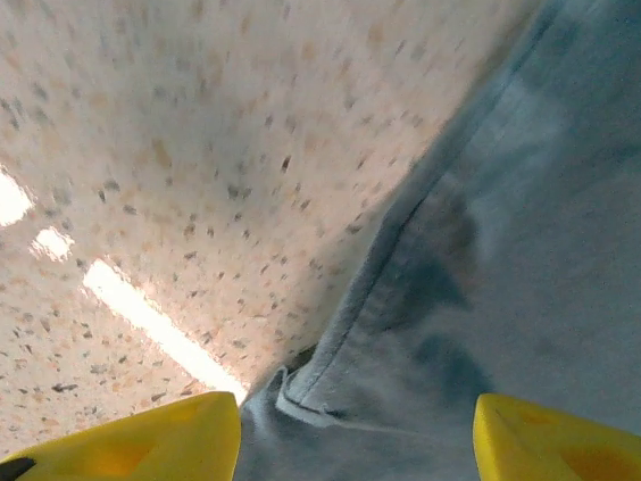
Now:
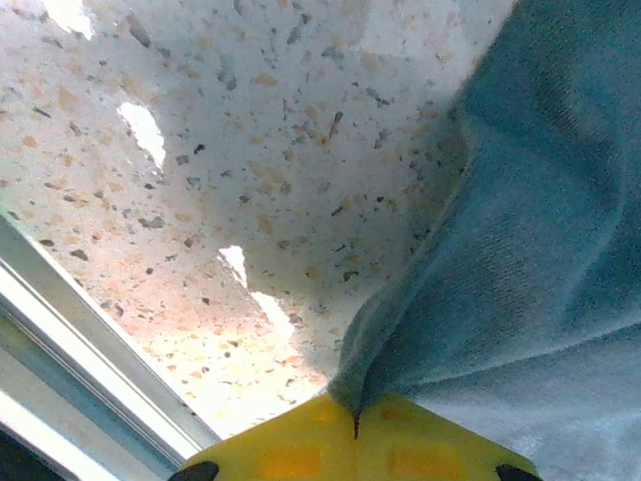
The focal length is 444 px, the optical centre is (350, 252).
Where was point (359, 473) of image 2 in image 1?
on the gripper
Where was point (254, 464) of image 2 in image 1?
on the gripper
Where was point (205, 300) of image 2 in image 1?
out of view
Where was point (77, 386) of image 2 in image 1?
out of view
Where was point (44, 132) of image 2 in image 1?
out of view
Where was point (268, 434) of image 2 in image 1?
on the gripper
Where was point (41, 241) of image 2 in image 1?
out of view
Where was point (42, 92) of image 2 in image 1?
out of view
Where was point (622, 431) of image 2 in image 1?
out of view
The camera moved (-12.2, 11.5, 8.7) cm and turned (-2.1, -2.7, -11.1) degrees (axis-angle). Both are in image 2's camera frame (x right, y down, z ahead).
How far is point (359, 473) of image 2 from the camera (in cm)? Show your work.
In image 1: it moves with the camera, so can't triangulate
Depth ≈ 6.0 cm
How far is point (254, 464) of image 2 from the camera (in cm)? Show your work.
In image 1: it moves with the camera, so can't triangulate
Depth ≈ 6.4 cm
